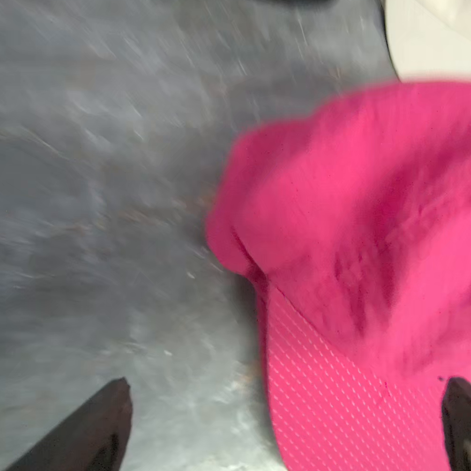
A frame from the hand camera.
For the next grasp on the brim at (358,429), shift left or shift right?
(A) left (B) right
B
How far must the jaws travel forward to reach the level of the brim at (358,429)?
(A) 2.1 inches (B) 1.0 inches
A
Determine, in the wrist camera frame, whether the TCP must shift up or down to point straight at the brim at (358,429).
(A) down (B) up
A
